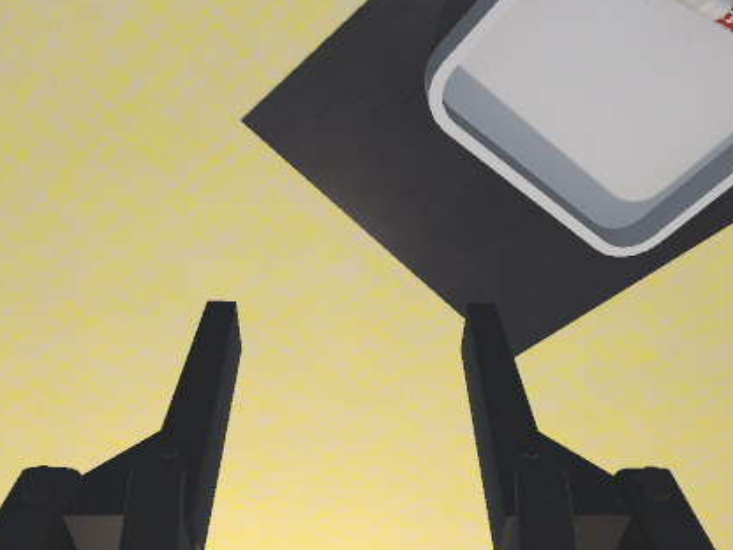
**depth from camera for the battery at [716, 0]**
28.3 centimetres

**Based on this photo, what's the distance between the battery at [716, 0] and the tray at [663, 76]?**
4.1 centimetres

**need distance the surface at [555, 268] to the surface at [11, 270]**
29.8 centimetres

**what depth is the tray at [663, 76] at**
31.7 centimetres

**How far apart, point to point, are the surface at [318, 536] and the surface at [23, 332]?**
27.1 centimetres

**Give me the depth of the surface at [388, 455].**
48.6 centimetres

**Which is closer: the surface at [555, 268], the surface at [453, 0]?**
the surface at [453, 0]

**Depth of the surface at [318, 536] from the viewer?**
54.4 centimetres

